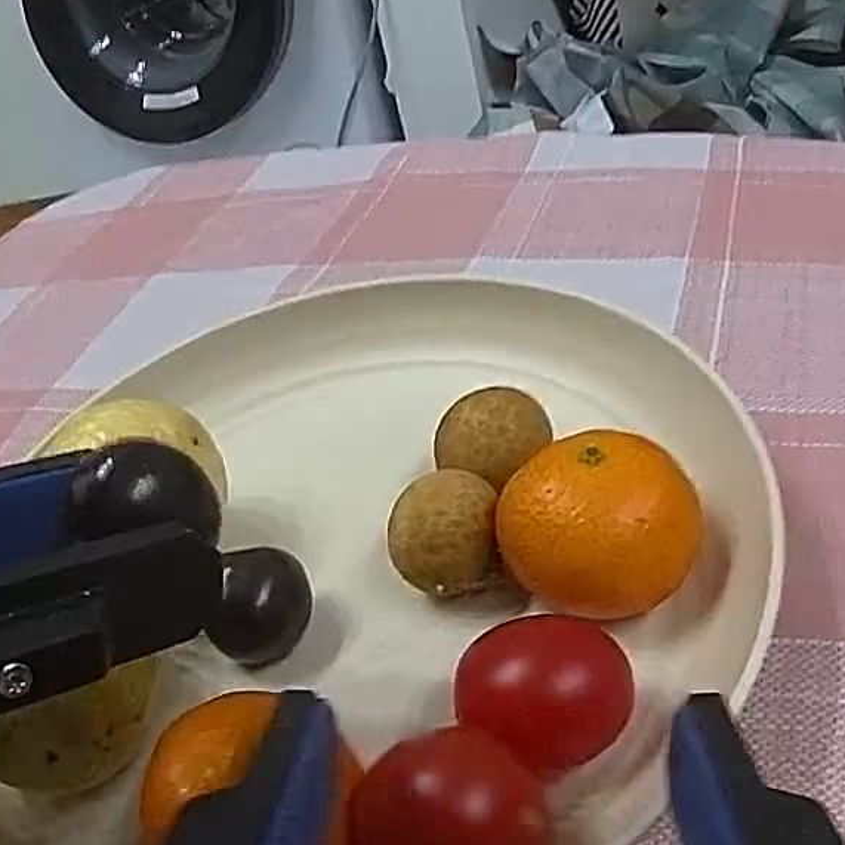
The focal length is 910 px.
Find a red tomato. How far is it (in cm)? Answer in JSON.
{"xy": [545, 687], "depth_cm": 14.8}
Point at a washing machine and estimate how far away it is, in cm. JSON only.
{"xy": [175, 58], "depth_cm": 118.2}
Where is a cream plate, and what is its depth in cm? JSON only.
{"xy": [323, 400], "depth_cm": 25.2}
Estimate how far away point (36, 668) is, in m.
0.10
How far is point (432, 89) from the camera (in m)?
1.16
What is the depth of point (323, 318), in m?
0.26
